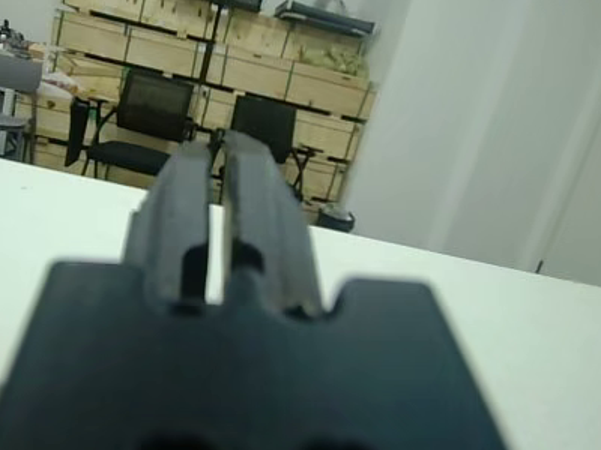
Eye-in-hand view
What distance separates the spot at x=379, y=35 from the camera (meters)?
Approximately 2.613 meters.
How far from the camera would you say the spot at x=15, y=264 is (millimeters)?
Approximately 313 millimeters.
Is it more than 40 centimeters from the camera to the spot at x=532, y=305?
Yes.
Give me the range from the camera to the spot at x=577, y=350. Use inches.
Approximately 20.1 inches.
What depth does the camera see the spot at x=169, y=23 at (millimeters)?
Approximately 2498 millimeters.
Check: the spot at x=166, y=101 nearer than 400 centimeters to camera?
Yes.
